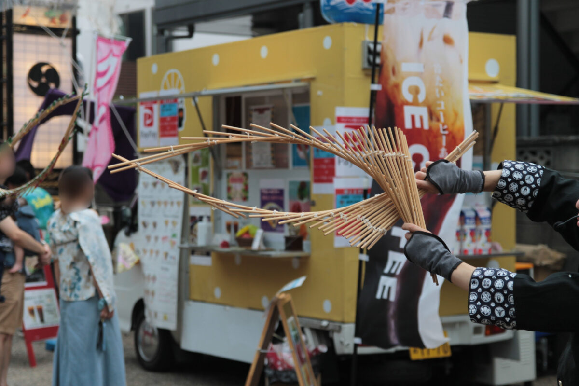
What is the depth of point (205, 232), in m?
6.53
